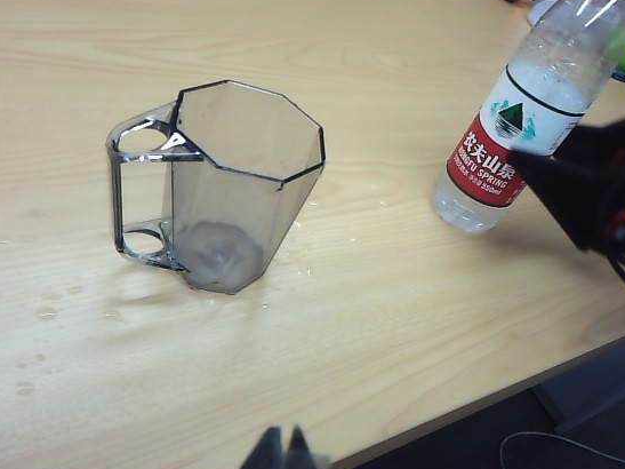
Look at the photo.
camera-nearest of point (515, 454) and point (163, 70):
point (163, 70)
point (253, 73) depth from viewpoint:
495 millimeters
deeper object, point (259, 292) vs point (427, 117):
point (427, 117)
